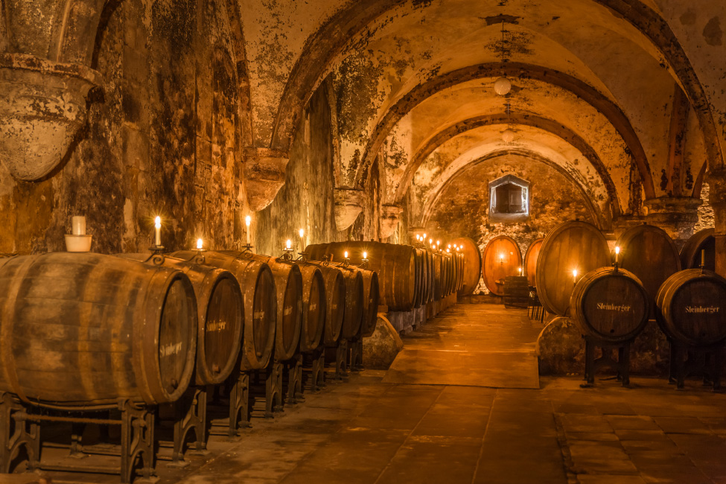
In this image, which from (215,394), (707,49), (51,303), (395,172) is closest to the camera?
(51,303)

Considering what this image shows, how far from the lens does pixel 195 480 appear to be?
3.60m

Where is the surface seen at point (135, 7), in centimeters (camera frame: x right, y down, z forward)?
(-186, -191, 564)

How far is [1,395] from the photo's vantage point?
11.4 ft

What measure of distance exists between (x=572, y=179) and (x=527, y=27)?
37.4 ft

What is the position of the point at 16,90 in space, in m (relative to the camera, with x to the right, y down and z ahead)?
(-1.96, -0.86, 3.92)

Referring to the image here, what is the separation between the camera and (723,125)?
8.24 m

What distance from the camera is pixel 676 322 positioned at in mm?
6660

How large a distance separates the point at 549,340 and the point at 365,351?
79.1 inches

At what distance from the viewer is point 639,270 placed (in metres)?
8.58

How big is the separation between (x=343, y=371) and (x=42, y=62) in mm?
4199

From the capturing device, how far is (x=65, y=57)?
406cm

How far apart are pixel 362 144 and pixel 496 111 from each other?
21.7 ft

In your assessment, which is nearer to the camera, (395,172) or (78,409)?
(78,409)

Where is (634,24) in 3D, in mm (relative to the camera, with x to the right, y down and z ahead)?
(3338, -2666, 8516)

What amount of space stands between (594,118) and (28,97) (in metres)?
14.5

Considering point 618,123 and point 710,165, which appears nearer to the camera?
point 710,165

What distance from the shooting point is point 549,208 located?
73.7ft

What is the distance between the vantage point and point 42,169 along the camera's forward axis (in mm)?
4121

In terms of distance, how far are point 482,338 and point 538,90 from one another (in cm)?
754

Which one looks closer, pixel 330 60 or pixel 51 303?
pixel 51 303

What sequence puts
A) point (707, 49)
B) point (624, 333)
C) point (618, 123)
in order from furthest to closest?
point (618, 123), point (707, 49), point (624, 333)

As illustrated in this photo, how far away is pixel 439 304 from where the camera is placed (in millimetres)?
14711
